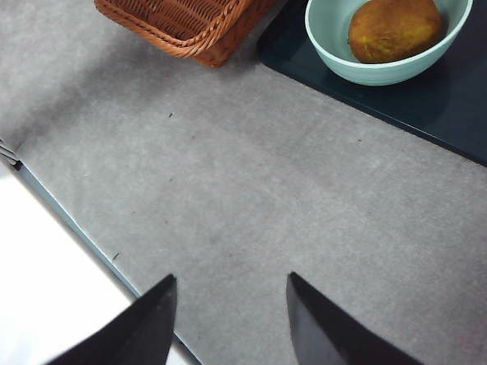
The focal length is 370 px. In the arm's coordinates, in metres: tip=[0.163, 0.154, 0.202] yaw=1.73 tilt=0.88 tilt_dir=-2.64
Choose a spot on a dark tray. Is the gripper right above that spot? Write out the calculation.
Dark tray: pixel (440, 105)
Going straight down, the gripper lands at: (321, 335)
Gap right in the image ≈ 0.114 m
Gap up in the image ≈ 0.171 m
Image right, in the arm's axes = (cos(yaw), sin(yaw)) = (cos(1.73), sin(1.73)) = (-0.159, 0.987)
Image up, in the arm's axes = (-sin(yaw), cos(yaw)) = (-0.987, -0.159)
Move = gap right × image right + gap up × image up = 0.114 × (-0.159, 0.987) + 0.171 × (-0.987, -0.159) = (-0.187, 0.085) m
New position = tip + move = (0.163, 0.154) + (-0.187, 0.085) = (-0.024, 0.239) m
Distance to move = √((-0.187)² + 0.085²) = 0.205 m
Lined up (within 0.02 m)? 0.205 ≥ 0.02, so no
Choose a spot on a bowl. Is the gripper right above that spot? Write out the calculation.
Bowl: pixel (328, 16)
Going straight down, the gripper lands at: (321, 335)
Gap right in the image ≈ 0.040 m
Gap up in the image ≈ 0.259 m
Image right, in the arm's axes = (cos(yaw), sin(yaw)) = (cos(1.73), sin(1.73)) = (-0.159, 0.987)
Image up, in the arm's axes = (-sin(yaw), cos(yaw)) = (-0.987, -0.159)
Move = gap right × image right + gap up × image up = 0.040 × (-0.159, 0.987) + 0.259 × (-0.987, -0.159) = (-0.262, -0.002) m
New position = tip + move = (0.163, 0.154) + (-0.262, -0.002) = (-0.099, 0.152) m
Distance to move = √((-0.262)² + (-0.002)²) = 0.262 m
Lined up (within 0.02 m)? 0.262 ≥ 0.02, so no
